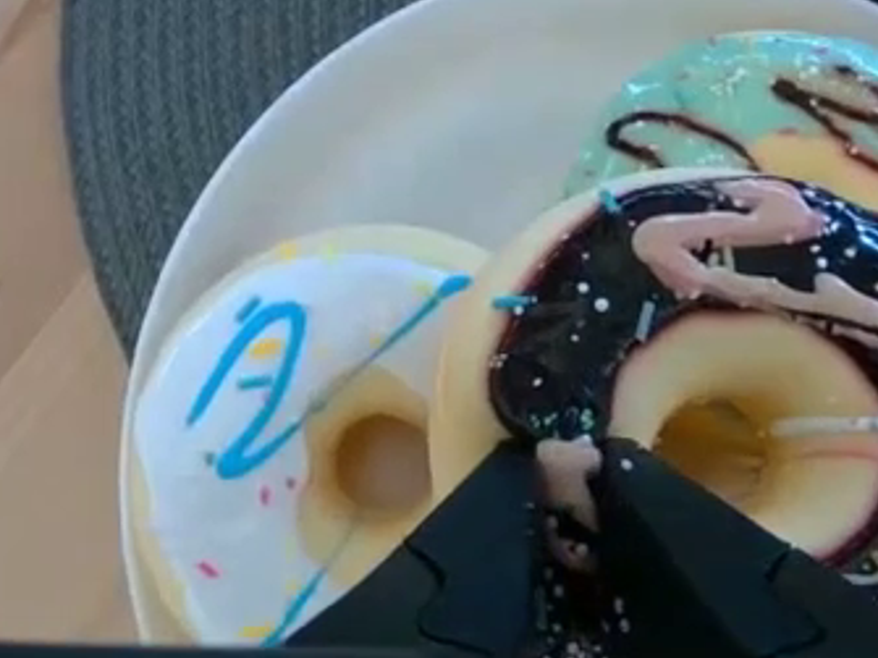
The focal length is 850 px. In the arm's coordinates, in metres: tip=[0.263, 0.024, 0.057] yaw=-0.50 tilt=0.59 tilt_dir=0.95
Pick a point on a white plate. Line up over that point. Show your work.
White plate: at (428, 129)
Going straight down, the gripper lands at: (488, 500)
Error right in the picture ≈ -0.014 m
Error up in the picture ≈ 0.069 m
Picture right, in the arm's axes = (cos(yaw), sin(yaw)) = (cos(-0.50), sin(-0.50)) = (0.878, -0.479)
Picture up, in the arm's axes = (-sin(yaw), cos(yaw)) = (0.479, 0.878)
Move = error right × picture right + error up × picture up = -0.014 × (0.878, -0.479) + 0.069 × (0.479, 0.878) = (0.021, 0.067) m
New position = tip + move = (0.263, 0.024) + (0.021, 0.067) = (0.284, 0.091) m
Length of the move = √(0.021² + 0.067²) = 0.070 m
Lined up to begin with (within 0.02 m)? 0.070 ≥ 0.02, so no
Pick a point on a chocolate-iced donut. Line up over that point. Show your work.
Chocolate-iced donut: at (706, 297)
Going straight down, the gripper lands at: (488, 500)
Error right in the picture ≈ 0.019 m
Error up in the picture ≈ 0.022 m
Picture right, in the arm's axes = (cos(yaw), sin(yaw)) = (cos(-0.50), sin(-0.50)) = (0.878, -0.479)
Picture up, in the arm's axes = (-sin(yaw), cos(yaw)) = (0.479, 0.878)
Move = error right × picture right + error up × picture up = 0.019 × (0.878, -0.479) + 0.022 × (0.479, 0.878) = (0.027, 0.010) m
New position = tip + move = (0.263, 0.024) + (0.027, 0.010) = (0.290, 0.034) m
Length of the move = √(0.027² + 0.010²) = 0.029 m
Lined up to begin with (within 0.02 m)? 0.029 ≥ 0.02, so no
